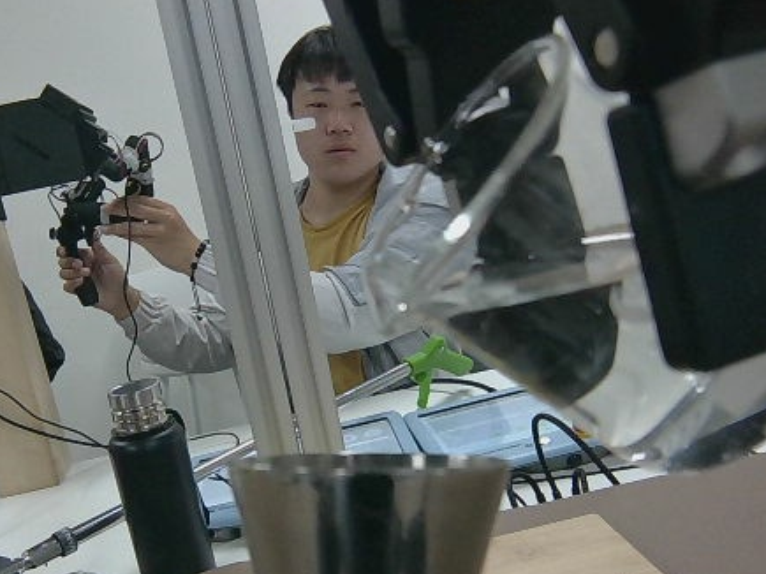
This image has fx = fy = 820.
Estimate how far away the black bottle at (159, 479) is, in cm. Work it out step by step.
True size ≈ 6.6 cm
Edges: (120, 490), (192, 471)
Apparent size = √((192 - 120)² + (490 - 471)²) = 74 px
Depth = focal length · true size / apparent size = 820 · 6.6 / 74 = 73.1 cm
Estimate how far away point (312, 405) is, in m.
0.573
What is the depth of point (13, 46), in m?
2.305
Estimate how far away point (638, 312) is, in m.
0.143
